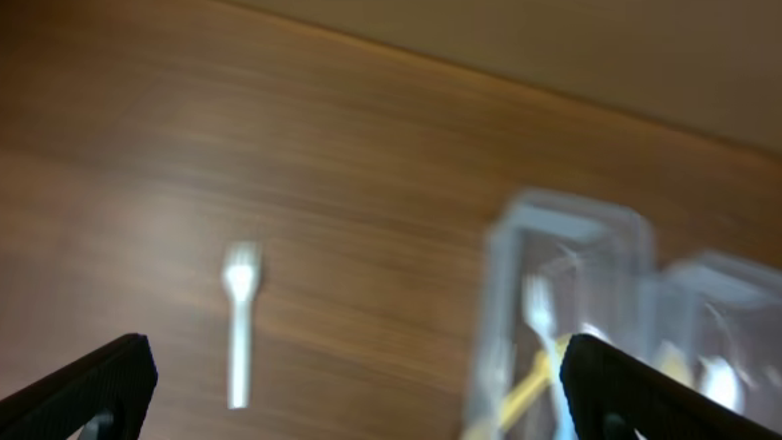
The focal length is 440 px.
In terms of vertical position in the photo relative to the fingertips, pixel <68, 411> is further down.
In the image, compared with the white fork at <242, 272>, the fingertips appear lower.
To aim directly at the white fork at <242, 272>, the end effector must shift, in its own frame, down.
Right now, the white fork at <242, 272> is 386 mm from the gripper tips.
